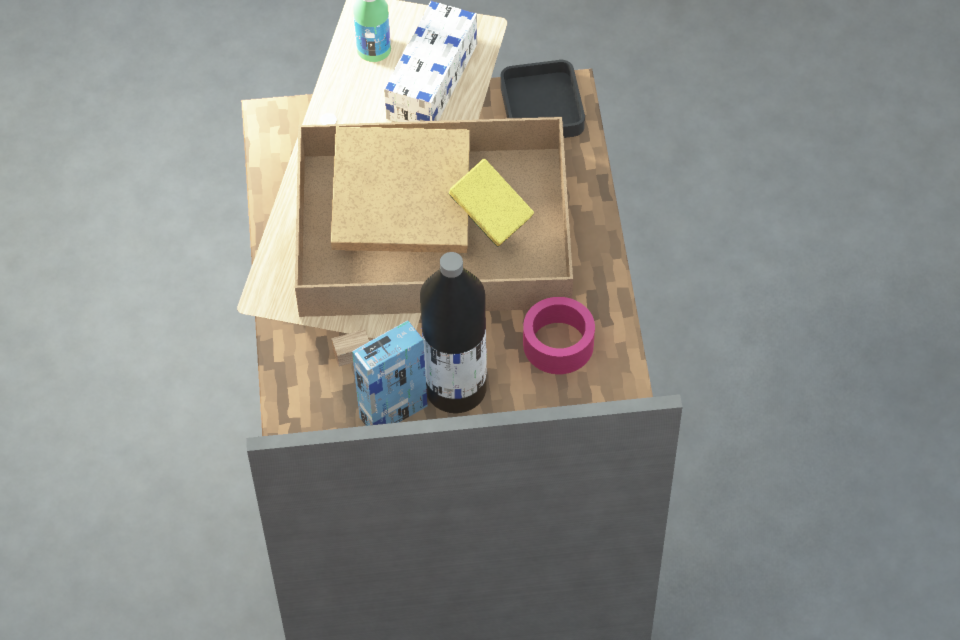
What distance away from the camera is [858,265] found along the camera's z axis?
3.940m

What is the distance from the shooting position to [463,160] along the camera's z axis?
307.9 centimetres

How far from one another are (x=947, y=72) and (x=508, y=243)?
1467 millimetres

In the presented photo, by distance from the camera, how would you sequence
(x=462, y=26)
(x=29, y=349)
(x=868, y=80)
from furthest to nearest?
(x=868, y=80) → (x=29, y=349) → (x=462, y=26)

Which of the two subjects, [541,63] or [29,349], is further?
[29,349]

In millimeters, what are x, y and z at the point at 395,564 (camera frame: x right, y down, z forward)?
(-124, 358, 3041)

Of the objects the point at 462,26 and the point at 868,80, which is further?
the point at 868,80

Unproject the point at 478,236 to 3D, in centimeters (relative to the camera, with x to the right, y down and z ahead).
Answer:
(-0.2, -12.5, 312.0)

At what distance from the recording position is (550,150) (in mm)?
3210

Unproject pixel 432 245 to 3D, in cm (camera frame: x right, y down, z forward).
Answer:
(-6.9, -10.9, 303.4)

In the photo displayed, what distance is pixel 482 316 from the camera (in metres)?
2.793

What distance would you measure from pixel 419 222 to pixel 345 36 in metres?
0.457

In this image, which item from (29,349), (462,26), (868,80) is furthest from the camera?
(868,80)

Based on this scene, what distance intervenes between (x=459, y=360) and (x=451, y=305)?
0.387ft

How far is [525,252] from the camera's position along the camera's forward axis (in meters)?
3.103

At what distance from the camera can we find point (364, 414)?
9.566 ft

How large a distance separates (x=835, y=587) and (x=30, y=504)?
141.4cm

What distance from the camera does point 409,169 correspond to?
307.2cm

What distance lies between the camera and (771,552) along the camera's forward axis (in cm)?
360.4

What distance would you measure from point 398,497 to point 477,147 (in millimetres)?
617

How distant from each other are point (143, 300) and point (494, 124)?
103.3 centimetres

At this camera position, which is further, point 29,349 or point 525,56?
point 525,56

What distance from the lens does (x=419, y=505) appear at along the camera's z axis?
290.1cm
